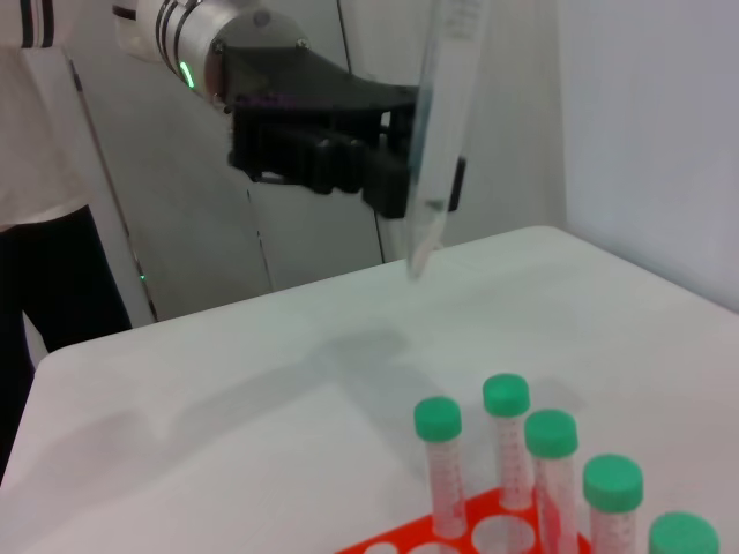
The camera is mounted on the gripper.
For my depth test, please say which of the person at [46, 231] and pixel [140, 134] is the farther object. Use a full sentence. Out of the person at [46, 231] and pixel [140, 134], the one further from the camera is pixel [140, 134].
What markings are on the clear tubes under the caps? Graduation lines
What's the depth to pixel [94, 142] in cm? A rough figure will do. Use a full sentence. The range from the camera to pixel [94, 142] is 181 centimetres.
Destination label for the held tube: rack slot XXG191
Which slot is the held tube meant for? Rack slot XXG191
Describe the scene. A white robot arm with a black gripper holds a clear tube above a white table. Capped tubes stand in a red rack in the foreground. Someone in a light top and dark trousers is partly visible at the left, with pale panels behind.
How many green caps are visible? There are five green caps.
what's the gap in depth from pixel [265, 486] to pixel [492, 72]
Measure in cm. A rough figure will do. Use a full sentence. Taking pixel [265, 486] as the reference, pixel [492, 72] is farther away by 68 centimetres.
